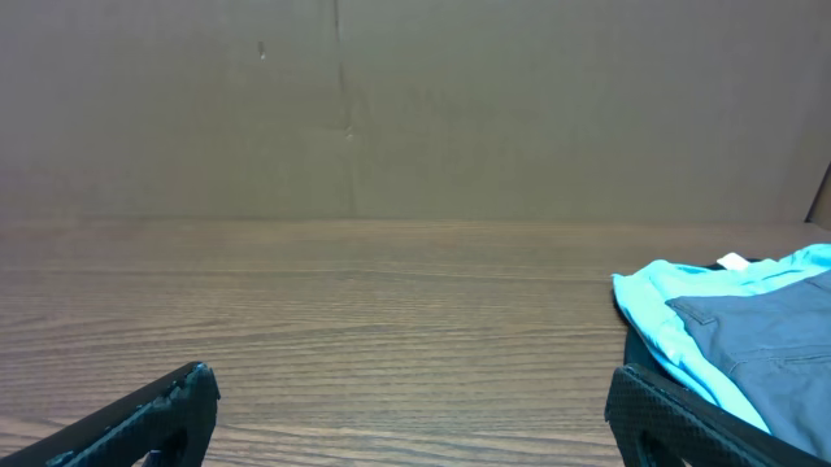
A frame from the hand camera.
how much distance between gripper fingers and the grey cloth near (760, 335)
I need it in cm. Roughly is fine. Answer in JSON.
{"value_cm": 38}
